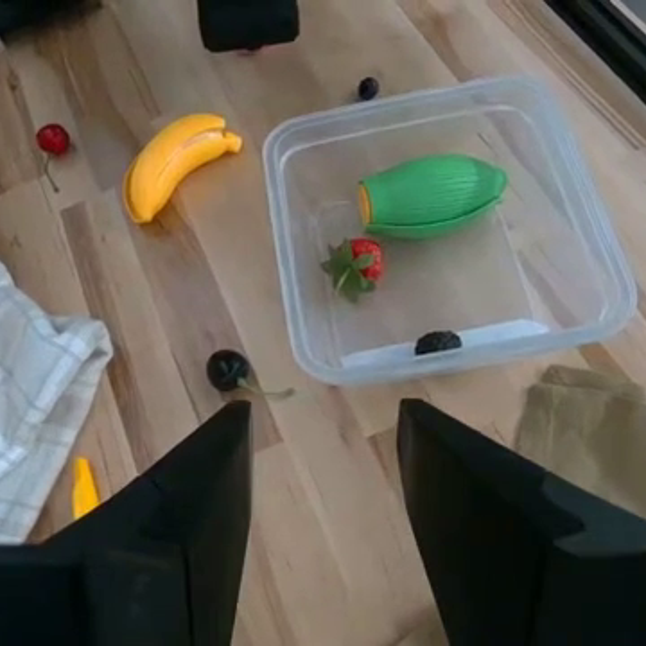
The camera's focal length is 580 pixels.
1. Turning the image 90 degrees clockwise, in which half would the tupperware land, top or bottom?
Bottom.
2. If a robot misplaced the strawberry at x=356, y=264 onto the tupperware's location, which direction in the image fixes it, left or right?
Left.
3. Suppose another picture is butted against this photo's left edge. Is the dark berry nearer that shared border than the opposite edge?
No.
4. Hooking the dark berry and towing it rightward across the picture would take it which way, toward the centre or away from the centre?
Away from the centre.
